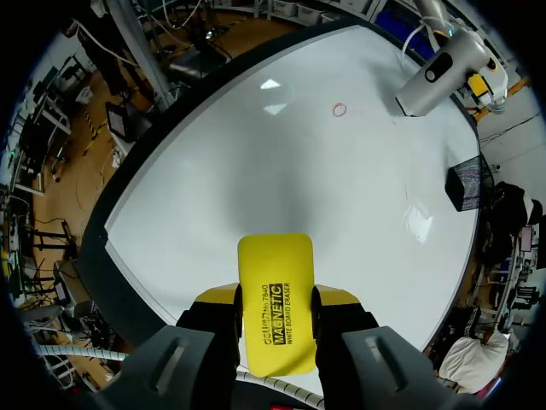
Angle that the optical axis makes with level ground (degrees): 80
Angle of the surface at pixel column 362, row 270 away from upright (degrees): 90
